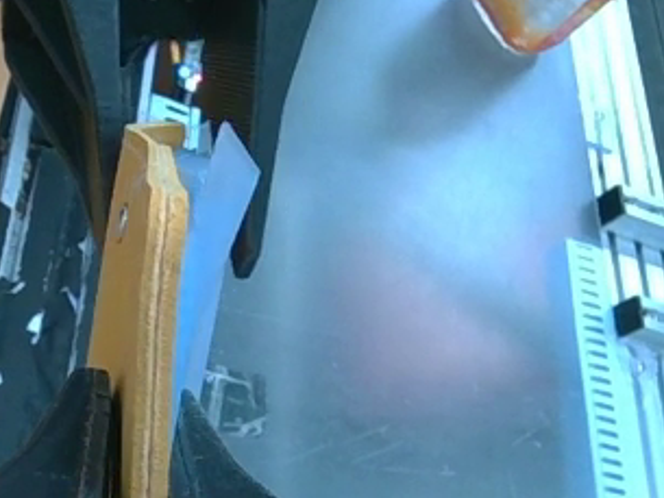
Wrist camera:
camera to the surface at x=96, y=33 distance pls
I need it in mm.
Approximately 202 millimetres

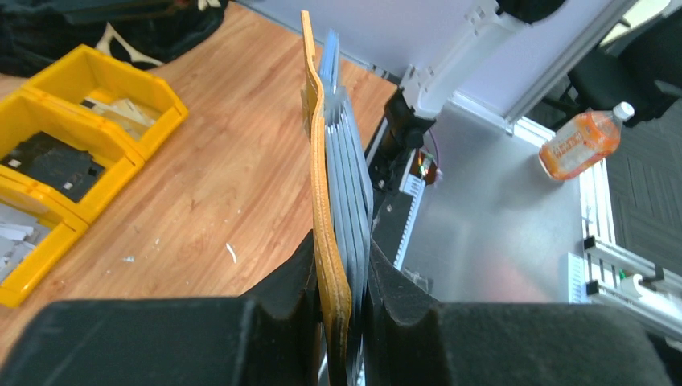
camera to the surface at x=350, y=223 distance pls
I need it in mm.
Approximately 102 millimetres

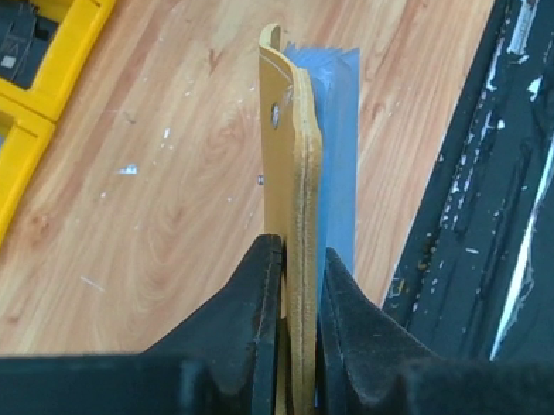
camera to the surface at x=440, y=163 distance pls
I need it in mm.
Approximately 471 millimetres

